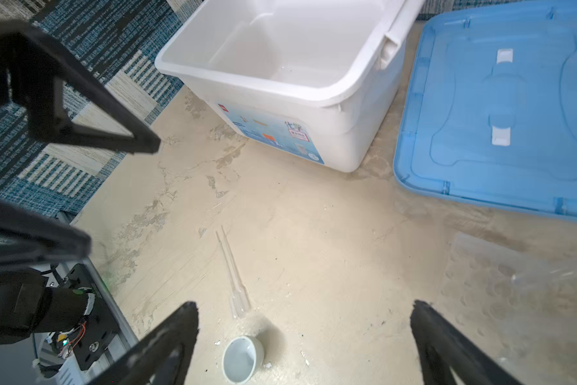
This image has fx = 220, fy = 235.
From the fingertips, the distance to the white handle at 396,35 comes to 20.8 centimeters.
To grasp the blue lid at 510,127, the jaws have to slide right.
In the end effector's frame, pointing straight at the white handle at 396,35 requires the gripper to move up.
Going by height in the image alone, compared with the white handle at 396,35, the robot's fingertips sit lower.
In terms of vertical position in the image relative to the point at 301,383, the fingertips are further up.
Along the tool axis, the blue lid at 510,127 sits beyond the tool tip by 22.6 centimeters.
